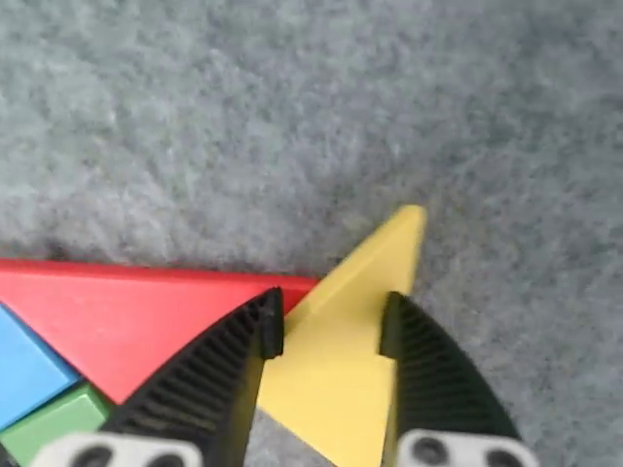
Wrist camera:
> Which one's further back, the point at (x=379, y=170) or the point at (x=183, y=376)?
The point at (x=379, y=170)
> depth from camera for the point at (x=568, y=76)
11.4 cm
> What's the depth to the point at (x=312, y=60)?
11.3 cm
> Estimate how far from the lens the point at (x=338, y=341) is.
12.0 cm
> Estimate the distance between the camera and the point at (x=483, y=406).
8.5 cm
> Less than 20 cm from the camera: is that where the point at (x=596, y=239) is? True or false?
True
